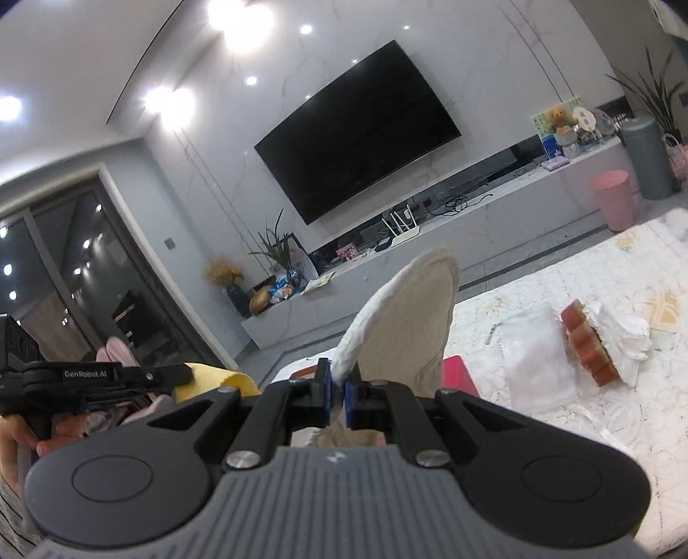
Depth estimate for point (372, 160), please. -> ~1761 millimetres.
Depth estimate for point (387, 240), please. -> ~1939 millimetres.
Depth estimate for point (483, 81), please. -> ~1378 millimetres.
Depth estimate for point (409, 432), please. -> ~65 millimetres.
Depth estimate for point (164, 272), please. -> ~2341 millimetres.
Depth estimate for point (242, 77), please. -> ~1818 millimetres.
